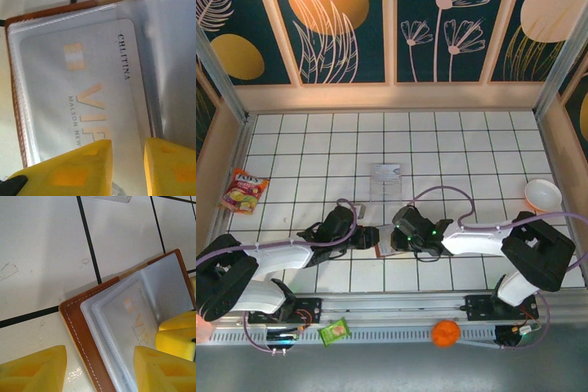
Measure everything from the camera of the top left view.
end effector lateral offset to the card at x=82, y=92 (cm; positive means left) = 2.0
distance from camera to the card at x=82, y=92 (cm) = 10.3
